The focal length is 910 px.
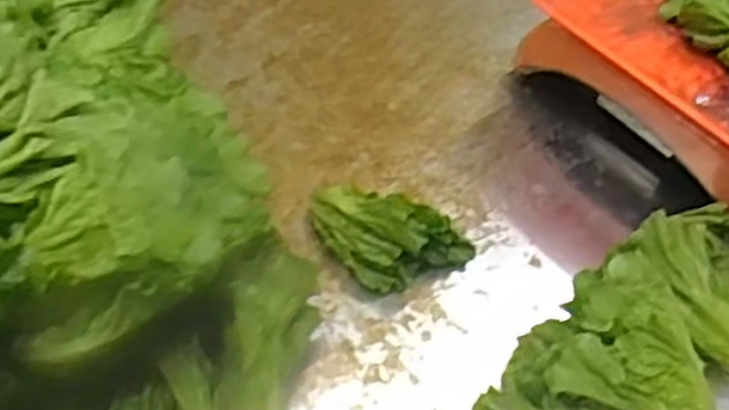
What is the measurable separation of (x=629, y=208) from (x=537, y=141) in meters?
0.097

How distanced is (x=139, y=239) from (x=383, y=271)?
9.90 inches

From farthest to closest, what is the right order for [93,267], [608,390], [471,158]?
[471,158] → [608,390] → [93,267]

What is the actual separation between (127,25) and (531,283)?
0.343 meters

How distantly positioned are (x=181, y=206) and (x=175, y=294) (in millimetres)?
64

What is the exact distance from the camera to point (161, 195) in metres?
0.509

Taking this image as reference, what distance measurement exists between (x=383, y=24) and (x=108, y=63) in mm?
339

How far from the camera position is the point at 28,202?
485 mm

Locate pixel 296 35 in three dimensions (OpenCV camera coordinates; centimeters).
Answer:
(-6.2, -15.5, 84.4)

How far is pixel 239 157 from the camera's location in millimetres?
585

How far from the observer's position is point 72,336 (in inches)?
18.78

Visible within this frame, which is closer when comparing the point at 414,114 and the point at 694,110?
the point at 694,110

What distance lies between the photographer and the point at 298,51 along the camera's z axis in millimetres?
832

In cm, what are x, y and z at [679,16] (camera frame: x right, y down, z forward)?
(23.4, -14.0, 67.6)

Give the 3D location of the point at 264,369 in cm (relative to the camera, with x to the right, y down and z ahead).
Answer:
(-6.1, 10.1, 55.9)

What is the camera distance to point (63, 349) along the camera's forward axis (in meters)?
0.473

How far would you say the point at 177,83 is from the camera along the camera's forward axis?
23.61 inches

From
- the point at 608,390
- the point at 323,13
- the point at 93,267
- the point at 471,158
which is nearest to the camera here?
the point at 93,267

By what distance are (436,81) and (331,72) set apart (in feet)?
0.309

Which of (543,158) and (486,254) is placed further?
(543,158)

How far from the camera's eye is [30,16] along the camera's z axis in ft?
1.849

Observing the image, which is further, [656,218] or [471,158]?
[471,158]

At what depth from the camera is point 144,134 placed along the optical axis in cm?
53.2
